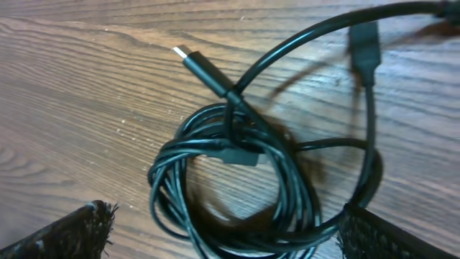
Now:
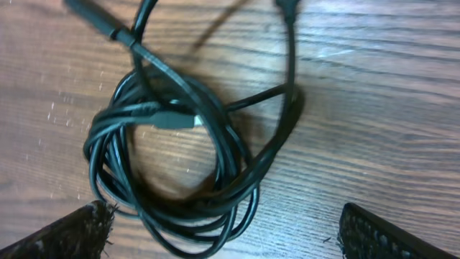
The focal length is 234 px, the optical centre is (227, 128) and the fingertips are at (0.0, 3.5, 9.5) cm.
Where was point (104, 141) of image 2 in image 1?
[167, 168]
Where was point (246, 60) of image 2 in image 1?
[313, 108]
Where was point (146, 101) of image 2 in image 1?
[219, 138]
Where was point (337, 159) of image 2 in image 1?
[396, 216]
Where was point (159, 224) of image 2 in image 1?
[211, 250]
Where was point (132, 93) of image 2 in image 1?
[205, 127]
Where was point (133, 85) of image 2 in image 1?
[206, 120]
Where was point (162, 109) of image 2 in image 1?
[232, 146]
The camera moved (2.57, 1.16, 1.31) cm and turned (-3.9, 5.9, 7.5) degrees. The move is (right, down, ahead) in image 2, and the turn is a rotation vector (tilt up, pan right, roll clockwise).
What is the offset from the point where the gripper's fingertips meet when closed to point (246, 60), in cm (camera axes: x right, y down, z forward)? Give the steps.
In image 1: (313, 108)
Lens distortion: small
With the camera's turn undone = (313, 108) rotated by (3.9, -5.9, -7.5) degrees = (283, 83)
Shift in x = 283 − 246 = 37 px
Pixels from centre = 283 − 227 = 56 px
Depth = (focal length × move right − pixels from centre × move ahead) / shift = (234 × 2.57 − 56 × 1.31) / 37 = (601.38 − 73.36) / 37 = 528.02 / 37 = 14.3 cm
Right of the camera = (x − centre x) × depth / focal length = (246 − 227) × 14.3 / 234 = 1.2 cm
Down from the camera = (y − centre y) × depth / focal length = (60 − 128) × 14.3 / 234 = -4.2 cm
From the fingertips = (right, down, depth) − fingertips = (1.2, -4.2, 14.3) − (0.0, 3.5, 9.5) = (1.2, -7.7, 4.8) cm
Between the fingers? no
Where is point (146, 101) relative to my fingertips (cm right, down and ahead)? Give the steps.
In image 1: (219, 138)
Lens distortion: small
With the camera's turn undone = (219, 138) rotated by (3.9, -5.9, -7.5) degrees = (195, 125)
Shift in x = 195 − 146 = 49 px
Pixels from centre = 195 − 227 = -32 px
Depth = (focal length × move right − pixels from centre × move ahead) / shift = (234 × 2.57 − (-32) × 1.31) / 49 = (601.38 − (-41.92)) / 49 = 643.3 / 49 = 13.1 cm
Right of the camera = (x − centre x) × depth / focal length = (146 − 227) × 13.1 / 234 = -4.5 cm
Down from the camera = (y − centre y) × depth / focal length = (101 − 128) × 13.1 / 234 = -1.5 cm
From the fingertips = (right, down, depth) − fingertips = (-4.5, -1.5, 13.1) − (0.0, 3.5, 9.5) = (-4.5, -5.0, 3.6) cm
Between the fingers? no
